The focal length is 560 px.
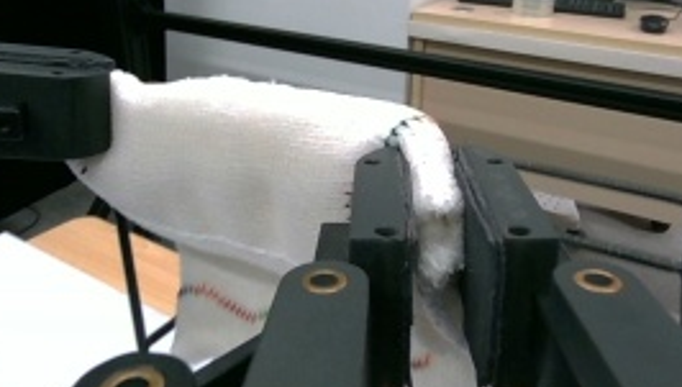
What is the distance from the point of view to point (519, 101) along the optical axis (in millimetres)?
1343

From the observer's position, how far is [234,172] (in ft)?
0.445

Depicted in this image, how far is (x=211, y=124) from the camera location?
139 mm

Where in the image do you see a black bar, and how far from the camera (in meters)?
(657, 101), 0.852 meters

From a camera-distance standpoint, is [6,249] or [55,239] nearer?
[6,249]

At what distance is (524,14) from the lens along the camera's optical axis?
4.359ft

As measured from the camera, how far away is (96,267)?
0.653 m

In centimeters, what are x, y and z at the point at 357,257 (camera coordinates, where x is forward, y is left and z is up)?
(7.6, -0.2, -0.9)

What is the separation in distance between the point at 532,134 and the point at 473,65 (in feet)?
1.403

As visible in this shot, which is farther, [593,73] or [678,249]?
[678,249]

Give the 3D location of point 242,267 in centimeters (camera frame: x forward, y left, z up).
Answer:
(15.4, 2.6, -2.0)

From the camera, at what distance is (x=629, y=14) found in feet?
4.415

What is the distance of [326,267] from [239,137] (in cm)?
6.9

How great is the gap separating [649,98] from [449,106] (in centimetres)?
63.6

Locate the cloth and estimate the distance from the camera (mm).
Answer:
[247, 167], 133 mm

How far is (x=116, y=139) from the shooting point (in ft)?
0.519

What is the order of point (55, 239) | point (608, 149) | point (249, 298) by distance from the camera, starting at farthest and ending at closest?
1. point (608, 149)
2. point (55, 239)
3. point (249, 298)

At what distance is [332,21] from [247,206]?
1430 mm

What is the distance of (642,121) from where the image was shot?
1199mm
